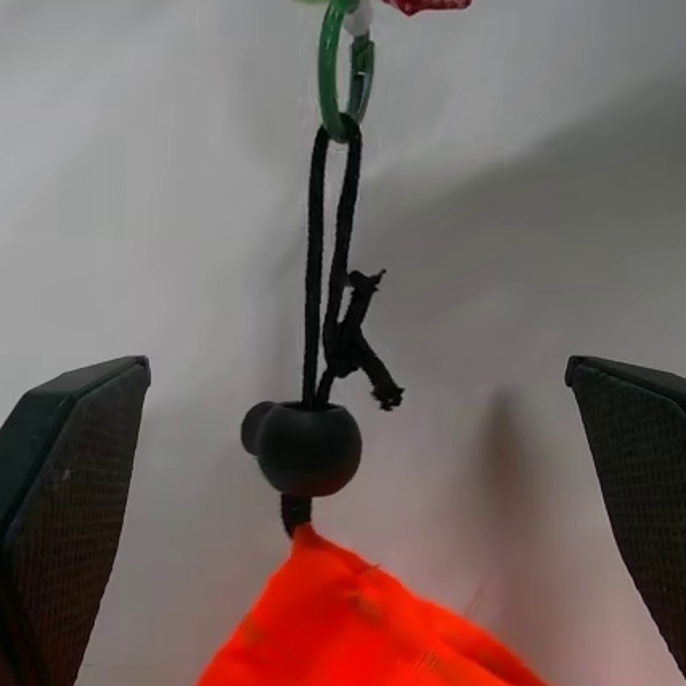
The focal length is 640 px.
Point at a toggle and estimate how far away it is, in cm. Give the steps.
Location: (307, 447)
Opposite edges: (301, 404), (301, 497)
Span in the image = 497 - 404 = 93 px
Real span: about 1.5 cm
Distance = focal length * real span / span in the image = 640 * 1.5 / 93 = 10.3 cm
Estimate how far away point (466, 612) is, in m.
0.113
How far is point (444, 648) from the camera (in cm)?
9.8
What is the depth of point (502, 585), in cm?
11.2
